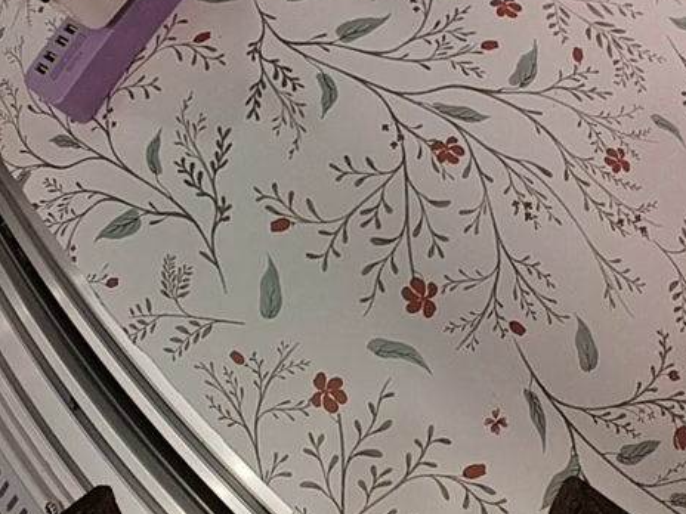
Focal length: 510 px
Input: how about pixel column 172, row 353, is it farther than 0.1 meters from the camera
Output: yes
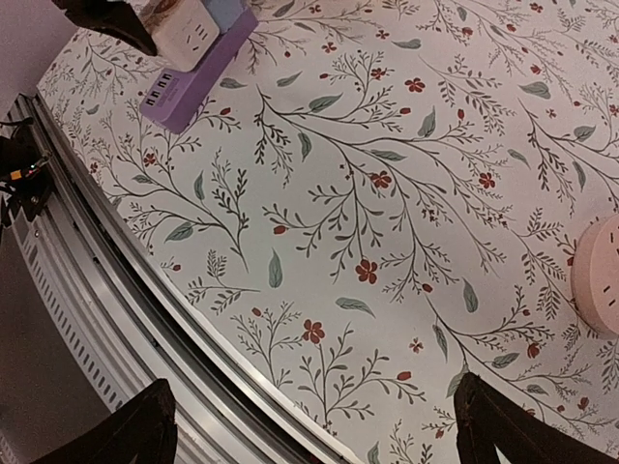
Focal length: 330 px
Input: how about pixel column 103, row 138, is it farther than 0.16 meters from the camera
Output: yes
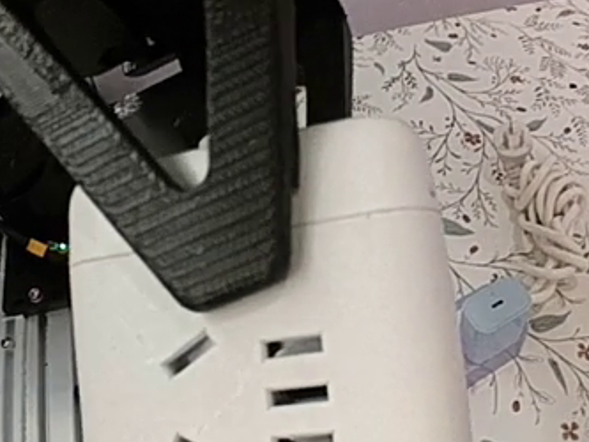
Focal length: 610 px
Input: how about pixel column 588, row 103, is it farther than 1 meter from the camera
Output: no
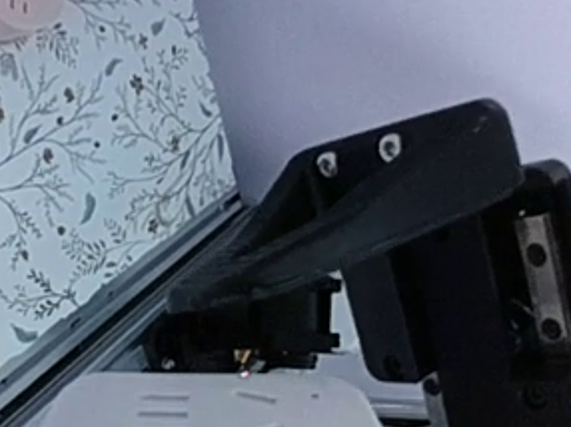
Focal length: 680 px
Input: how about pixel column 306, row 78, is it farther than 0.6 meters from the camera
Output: yes
